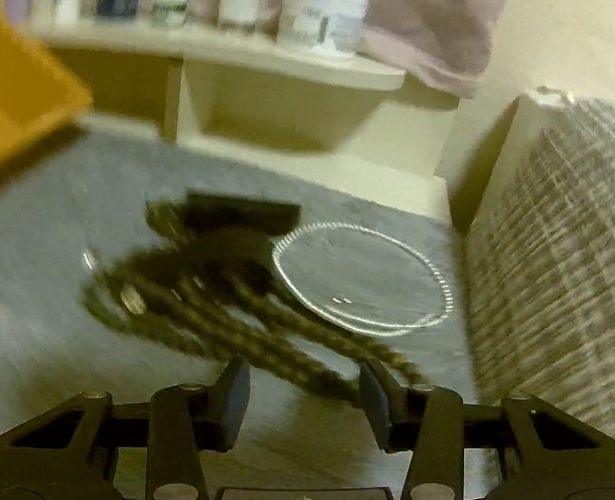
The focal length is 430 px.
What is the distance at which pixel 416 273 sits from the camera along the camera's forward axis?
271 mm

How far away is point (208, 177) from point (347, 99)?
0.154 meters

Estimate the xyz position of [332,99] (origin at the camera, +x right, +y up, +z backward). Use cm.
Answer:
(2.4, 13.9, -38.7)

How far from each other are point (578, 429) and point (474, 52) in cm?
33.2

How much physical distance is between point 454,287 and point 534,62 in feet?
0.827

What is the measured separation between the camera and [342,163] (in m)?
0.397

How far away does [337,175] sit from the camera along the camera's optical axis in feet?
1.234

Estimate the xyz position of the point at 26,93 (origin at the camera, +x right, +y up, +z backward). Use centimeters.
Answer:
(-23.9, 13.6, -30.1)

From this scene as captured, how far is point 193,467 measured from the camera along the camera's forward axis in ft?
0.200

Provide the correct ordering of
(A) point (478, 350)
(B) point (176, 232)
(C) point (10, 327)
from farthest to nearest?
1. (B) point (176, 232)
2. (A) point (478, 350)
3. (C) point (10, 327)

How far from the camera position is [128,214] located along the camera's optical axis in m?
0.263

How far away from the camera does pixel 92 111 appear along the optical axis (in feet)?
1.283

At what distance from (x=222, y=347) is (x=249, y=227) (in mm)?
92

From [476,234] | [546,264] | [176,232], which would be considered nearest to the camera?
[546,264]

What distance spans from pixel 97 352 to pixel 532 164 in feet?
0.886

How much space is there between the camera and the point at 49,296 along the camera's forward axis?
196 mm

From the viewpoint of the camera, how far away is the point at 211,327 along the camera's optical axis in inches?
7.77

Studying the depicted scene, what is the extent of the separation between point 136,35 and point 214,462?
0.304 metres

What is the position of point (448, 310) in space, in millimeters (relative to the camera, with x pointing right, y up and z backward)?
(83, -35, -247)

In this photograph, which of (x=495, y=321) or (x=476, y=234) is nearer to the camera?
(x=495, y=321)

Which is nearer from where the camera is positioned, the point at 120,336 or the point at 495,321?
the point at 120,336

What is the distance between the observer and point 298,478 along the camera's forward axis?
153mm
